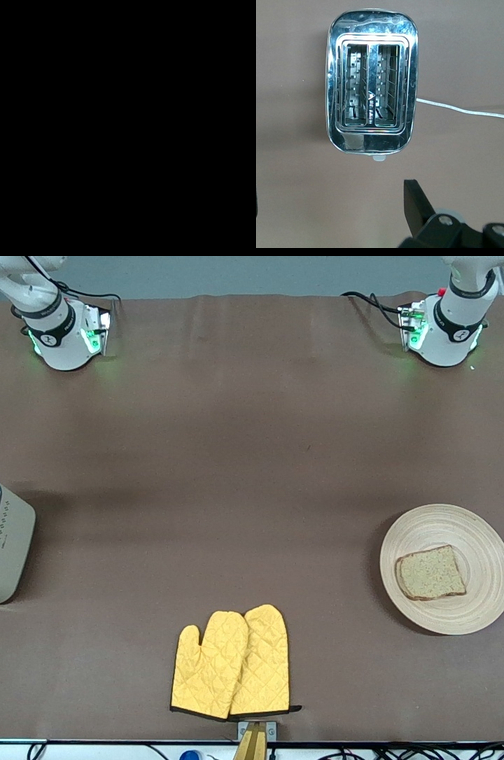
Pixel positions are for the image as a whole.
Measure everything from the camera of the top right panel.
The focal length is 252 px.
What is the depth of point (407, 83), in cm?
42.5
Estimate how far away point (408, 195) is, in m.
0.14
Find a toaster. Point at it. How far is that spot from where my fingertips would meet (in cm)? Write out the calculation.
Where the fingertips would meet: pixel (330, 184), depth: about 16.4 cm
Toaster: pixel (372, 90), depth: about 42.2 cm
Forward = object depth - fingertip depth = 42.2 - 16.4 = 25.8 cm
Right of the fingertips: about 5.3 cm
Down from the fingertips: about -6.5 cm
Total distance = sqrt(forward^2 + right^2 + down^2) = sqrt(25.8^2 + 5.3^2 + (-6.5)^2) = 27.1 cm
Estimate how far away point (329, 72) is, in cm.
42.6
